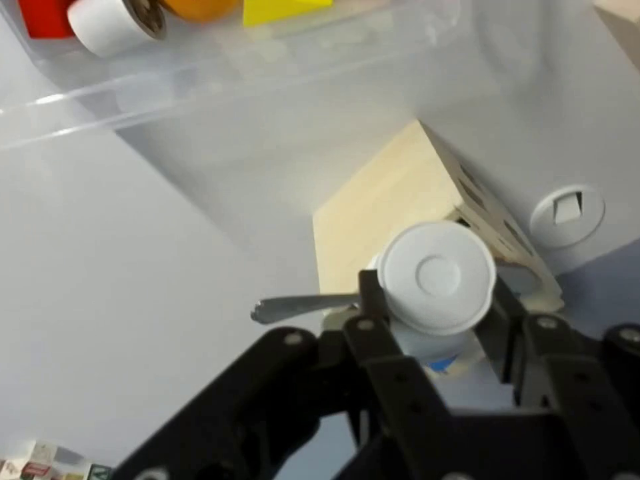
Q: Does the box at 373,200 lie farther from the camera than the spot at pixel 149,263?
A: no
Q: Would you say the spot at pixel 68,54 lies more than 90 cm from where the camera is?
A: no
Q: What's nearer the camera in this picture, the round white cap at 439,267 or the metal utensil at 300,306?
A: the round white cap
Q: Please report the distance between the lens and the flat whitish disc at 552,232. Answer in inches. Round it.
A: about 21 in
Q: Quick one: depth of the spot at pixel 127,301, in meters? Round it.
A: about 0.55 m
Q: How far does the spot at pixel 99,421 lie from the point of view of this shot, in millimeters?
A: about 678 mm
